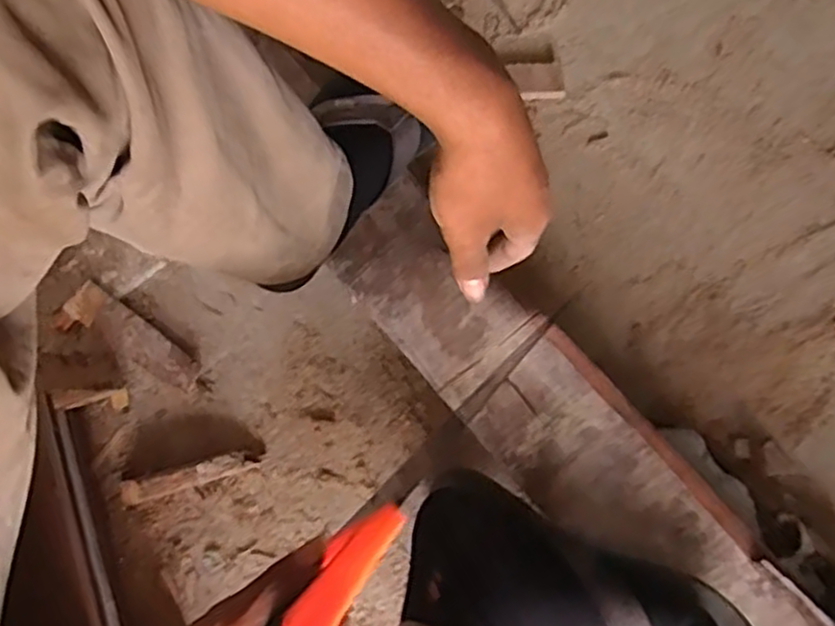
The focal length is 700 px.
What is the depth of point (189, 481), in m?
0.669
